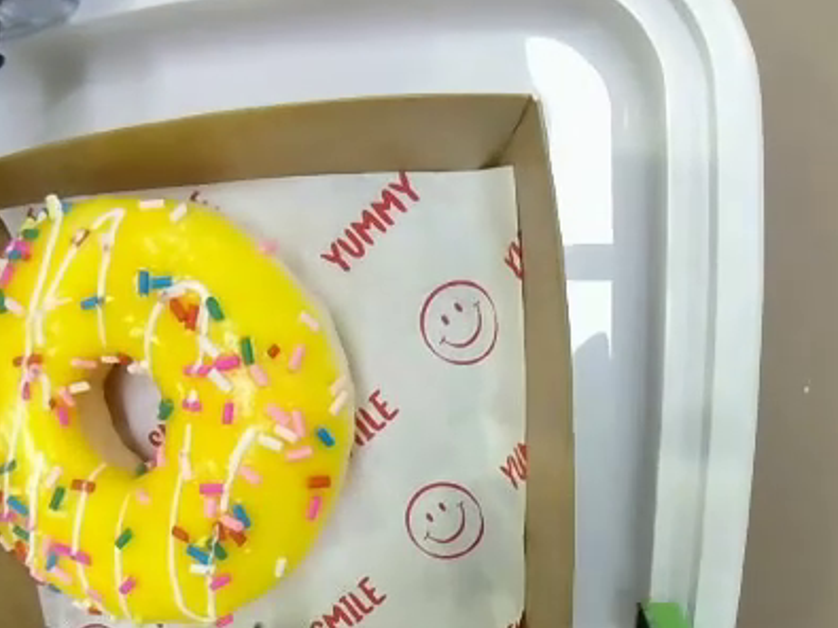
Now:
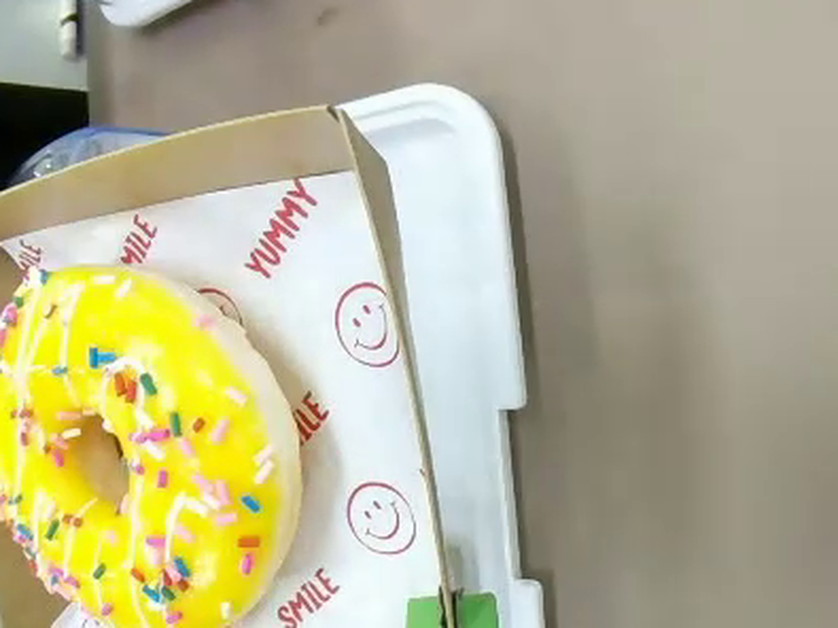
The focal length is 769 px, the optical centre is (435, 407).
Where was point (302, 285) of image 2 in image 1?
moved
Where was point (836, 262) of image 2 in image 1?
out of view
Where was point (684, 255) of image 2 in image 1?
out of view
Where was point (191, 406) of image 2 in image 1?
moved
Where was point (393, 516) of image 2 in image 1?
moved
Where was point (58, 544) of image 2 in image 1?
moved
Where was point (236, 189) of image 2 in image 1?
moved
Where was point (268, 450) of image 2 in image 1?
moved
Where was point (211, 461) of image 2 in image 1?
moved
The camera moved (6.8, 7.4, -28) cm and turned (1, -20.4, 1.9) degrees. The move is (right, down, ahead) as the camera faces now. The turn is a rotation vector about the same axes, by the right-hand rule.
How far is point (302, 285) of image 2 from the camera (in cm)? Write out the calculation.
Same point in image 1: it moved, so can't triangulate
Depth ≈ 15.8 cm
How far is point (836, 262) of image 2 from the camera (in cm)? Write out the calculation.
Same point in image 1: out of view, so can't triangulate
Depth ≈ 34.0 cm
